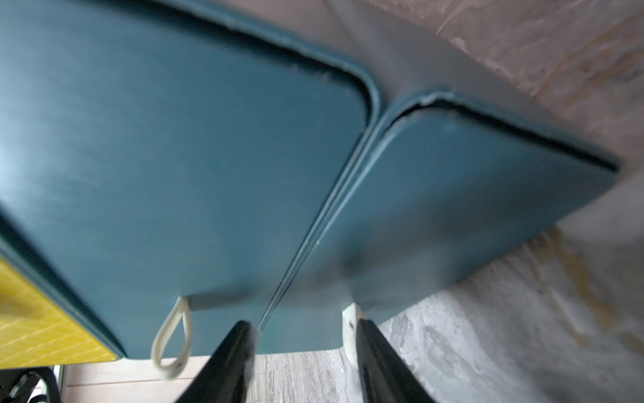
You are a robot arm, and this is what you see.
What depth would a depth sensor at the camera report for the point at (580, 381)?
A: 7.2cm B: 4.1cm C: 2.3cm D: 12.7cm
A
depth from camera for the point at (102, 280)
A: 12.6cm B: 3.7cm C: 6.8cm
C
How far into the scene is the point at (143, 142), counting from the camera?
A: 7.8cm B: 15.1cm C: 4.0cm
C
